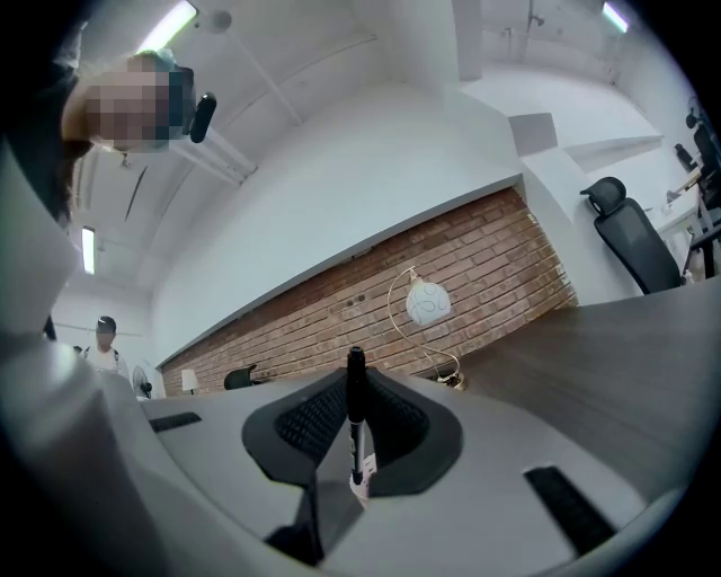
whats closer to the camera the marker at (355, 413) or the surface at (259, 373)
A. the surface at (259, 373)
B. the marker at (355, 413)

B.

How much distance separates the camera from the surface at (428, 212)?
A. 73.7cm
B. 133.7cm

A.

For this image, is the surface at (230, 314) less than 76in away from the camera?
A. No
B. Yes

B.

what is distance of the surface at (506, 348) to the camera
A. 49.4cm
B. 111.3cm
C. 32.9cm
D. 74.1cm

A.

